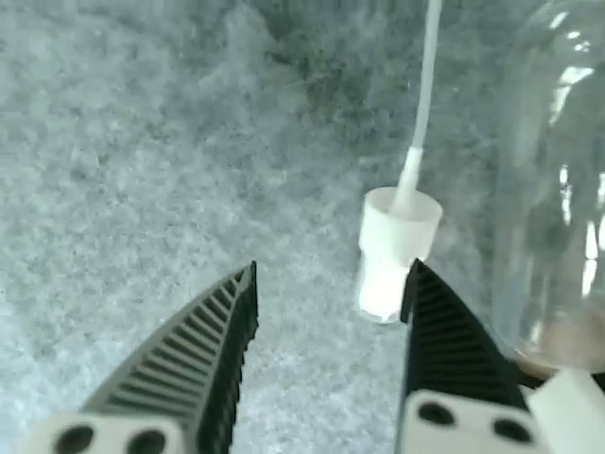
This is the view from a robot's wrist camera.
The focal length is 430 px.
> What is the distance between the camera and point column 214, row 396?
~8.6 cm
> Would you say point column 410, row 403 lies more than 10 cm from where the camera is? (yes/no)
No
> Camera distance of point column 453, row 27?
~13.9 cm
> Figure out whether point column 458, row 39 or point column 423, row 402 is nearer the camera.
Point column 423, row 402
